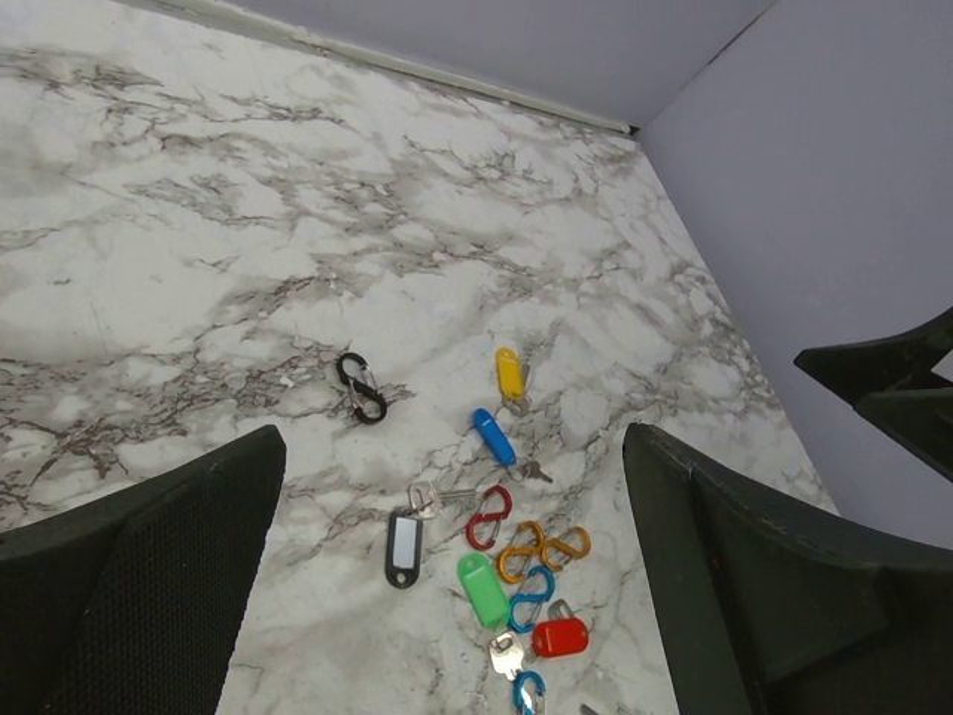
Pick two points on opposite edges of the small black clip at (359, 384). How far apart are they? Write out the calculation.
Real span: about 5.1 cm
Edge pixels: (344, 353), (377, 422)
Span in pixels = sqrt((377 - 344)^2 + (422 - 353)^2) = 76 px
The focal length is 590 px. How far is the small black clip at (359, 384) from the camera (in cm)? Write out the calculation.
Depth = focal length * real span / span in pixels = 590 * 5.1 / 76 = 39.6 cm
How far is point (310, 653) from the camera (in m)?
0.299
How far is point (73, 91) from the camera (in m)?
0.359
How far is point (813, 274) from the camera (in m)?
0.752
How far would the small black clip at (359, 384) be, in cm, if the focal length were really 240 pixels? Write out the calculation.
Depth = focal length * real span / span in pixels = 240 * 5.1 / 76 = 16.1 cm
